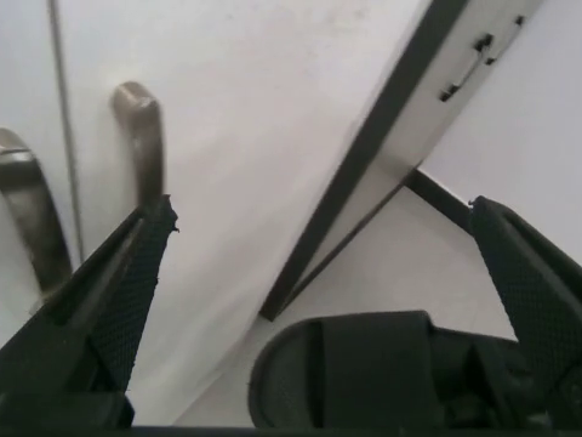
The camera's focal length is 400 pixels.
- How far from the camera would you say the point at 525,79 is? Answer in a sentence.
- Seen from the camera, the point at 525,79 lies at a depth of 90.4 cm.
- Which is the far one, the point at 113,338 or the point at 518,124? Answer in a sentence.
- Measured from the camera, the farther of the point at 113,338 and the point at 518,124 is the point at 518,124.
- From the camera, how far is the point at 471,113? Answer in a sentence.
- Measured from the camera, the point at 471,113 is 101.0 cm away.
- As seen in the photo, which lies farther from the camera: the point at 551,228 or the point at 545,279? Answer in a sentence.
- Comparing the point at 551,228 with the point at 545,279, the object at greater depth is the point at 551,228.
